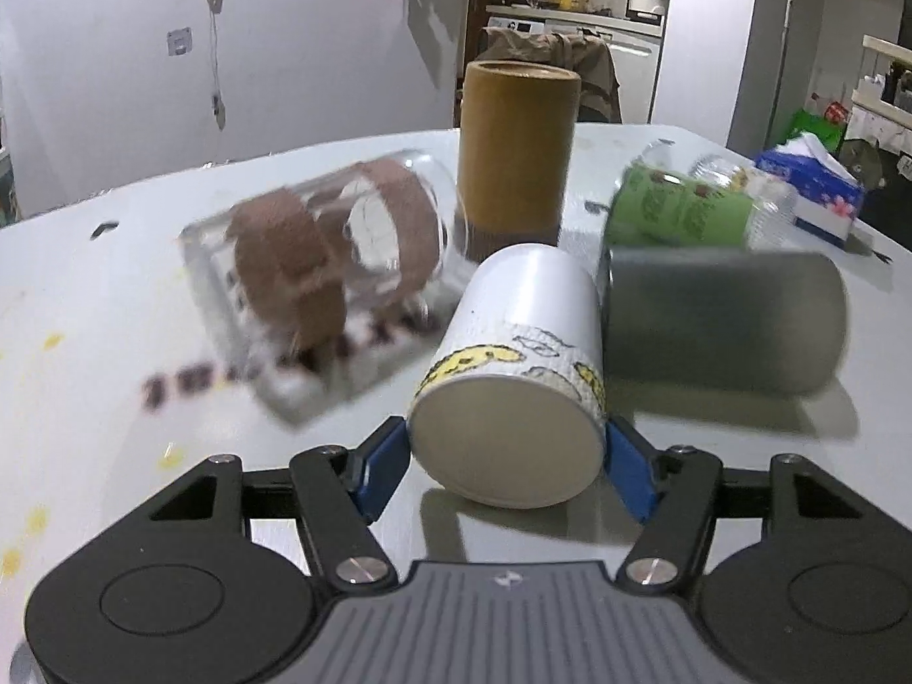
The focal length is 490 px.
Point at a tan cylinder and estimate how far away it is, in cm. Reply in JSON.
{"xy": [516, 108], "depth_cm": 25.8}
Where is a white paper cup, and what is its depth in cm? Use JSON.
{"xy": [509, 404], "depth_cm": 13.0}
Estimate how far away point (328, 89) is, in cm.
100.4
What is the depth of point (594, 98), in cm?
130.2
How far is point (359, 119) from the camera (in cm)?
108.4
